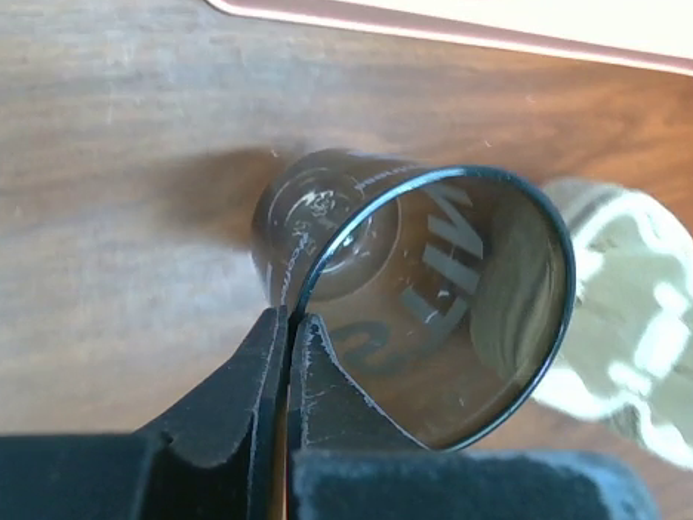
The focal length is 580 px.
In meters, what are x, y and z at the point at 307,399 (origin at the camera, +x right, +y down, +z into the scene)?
(-0.006, 0.022, 0.091)

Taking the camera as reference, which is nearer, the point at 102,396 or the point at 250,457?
the point at 250,457

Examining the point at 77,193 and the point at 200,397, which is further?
the point at 77,193

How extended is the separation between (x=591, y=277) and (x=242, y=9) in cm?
23.1

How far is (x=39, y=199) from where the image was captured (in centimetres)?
21.3

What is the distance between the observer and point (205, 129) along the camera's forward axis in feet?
0.775

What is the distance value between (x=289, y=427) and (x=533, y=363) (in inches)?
4.45

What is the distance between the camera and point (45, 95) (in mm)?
205

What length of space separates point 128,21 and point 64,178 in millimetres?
65

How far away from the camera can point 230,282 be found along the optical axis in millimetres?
260

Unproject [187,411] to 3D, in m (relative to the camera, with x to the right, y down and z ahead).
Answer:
(-0.024, 0.022, 0.085)

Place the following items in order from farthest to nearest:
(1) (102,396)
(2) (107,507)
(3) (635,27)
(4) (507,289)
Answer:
1. (3) (635,27)
2. (1) (102,396)
3. (4) (507,289)
4. (2) (107,507)

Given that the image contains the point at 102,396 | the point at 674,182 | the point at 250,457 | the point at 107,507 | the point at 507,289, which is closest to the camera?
the point at 107,507

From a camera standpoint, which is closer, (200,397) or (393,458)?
(393,458)

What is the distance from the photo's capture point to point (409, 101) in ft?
0.917

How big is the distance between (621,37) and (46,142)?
272 mm

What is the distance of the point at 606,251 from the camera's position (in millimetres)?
306

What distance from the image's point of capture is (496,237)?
189 millimetres

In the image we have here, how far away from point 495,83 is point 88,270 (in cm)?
21.9

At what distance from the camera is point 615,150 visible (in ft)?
1.180

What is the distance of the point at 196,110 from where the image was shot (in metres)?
0.232

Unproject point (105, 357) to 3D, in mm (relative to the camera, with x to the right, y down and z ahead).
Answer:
(-102, 41, 242)

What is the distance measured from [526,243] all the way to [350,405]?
111 millimetres
